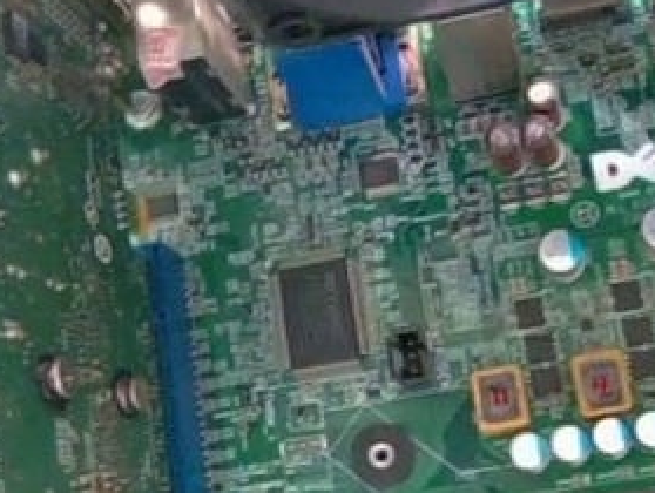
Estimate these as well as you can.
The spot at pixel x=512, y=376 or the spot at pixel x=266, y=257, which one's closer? the spot at pixel x=512, y=376
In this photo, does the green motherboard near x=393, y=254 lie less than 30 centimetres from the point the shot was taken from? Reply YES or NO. YES
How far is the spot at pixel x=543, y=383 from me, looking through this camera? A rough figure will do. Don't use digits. seventeen centimetres
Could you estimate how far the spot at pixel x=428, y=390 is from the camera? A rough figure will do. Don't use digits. eighteen centimetres
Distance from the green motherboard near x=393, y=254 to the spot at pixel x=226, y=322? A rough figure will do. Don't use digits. four centimetres
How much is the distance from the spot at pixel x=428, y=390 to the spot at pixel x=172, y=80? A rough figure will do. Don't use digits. eight centimetres
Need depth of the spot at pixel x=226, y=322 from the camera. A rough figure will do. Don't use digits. nineteen centimetres
